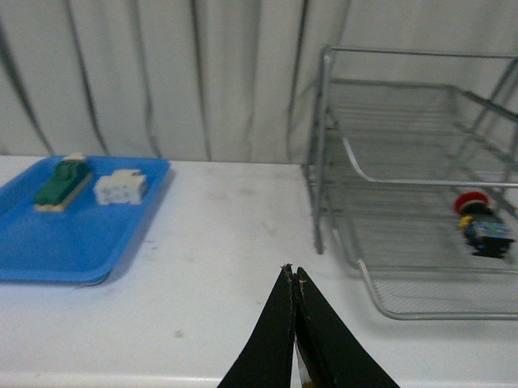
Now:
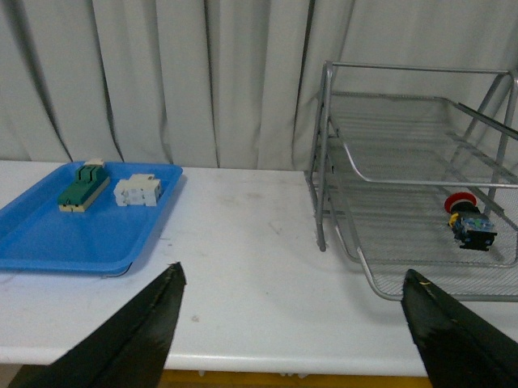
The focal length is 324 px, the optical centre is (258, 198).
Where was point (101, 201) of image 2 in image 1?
[81, 200]
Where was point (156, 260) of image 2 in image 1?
[138, 266]
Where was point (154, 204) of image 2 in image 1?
[138, 202]
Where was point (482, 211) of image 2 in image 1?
[495, 211]
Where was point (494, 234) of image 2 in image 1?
[511, 241]
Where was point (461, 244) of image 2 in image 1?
[474, 251]
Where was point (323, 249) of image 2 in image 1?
[320, 251]
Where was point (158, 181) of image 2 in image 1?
[142, 177]
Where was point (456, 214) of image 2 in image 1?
[469, 217]
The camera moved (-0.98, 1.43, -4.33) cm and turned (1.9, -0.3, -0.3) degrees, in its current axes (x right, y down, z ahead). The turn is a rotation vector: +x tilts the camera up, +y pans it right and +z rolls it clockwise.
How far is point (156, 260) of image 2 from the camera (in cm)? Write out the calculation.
In image 1: (138, 266)
Lens distortion: small
Without the rotation = (138, 266) rotated by (-1.9, 0.3, 0.3) degrees = (139, 277)
Shift in x = 139 - 156 = -17 px
Pixels from centre = 139 - 258 = -119 px
Depth = (focal length * move right - pixels from centre * move ahead) / shift = (324 * (-0.98) - (-119) * (-4.33)) / (-17) = (-317.52 - 515.27) / (-17) = -832.79 / (-17) = 49.0 cm
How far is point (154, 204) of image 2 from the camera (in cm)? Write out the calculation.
In image 1: (138, 202)
Lens distortion: small
Without the rotation = (138, 202) rotated by (-1.9, 0.3, 0.3) degrees = (140, 212)
Shift in x = 140 - 154 = -14 px
Pixels from centre = 140 - 258 = -118 px
Depth = (focal length * move right - pixels from centre * move ahead) / shift = (324 * (-0.98) - (-118) * (-4.33)) / (-14) = (-317.52 - 510.94) / (-14) = -828.46 / (-14) = 59.2 cm
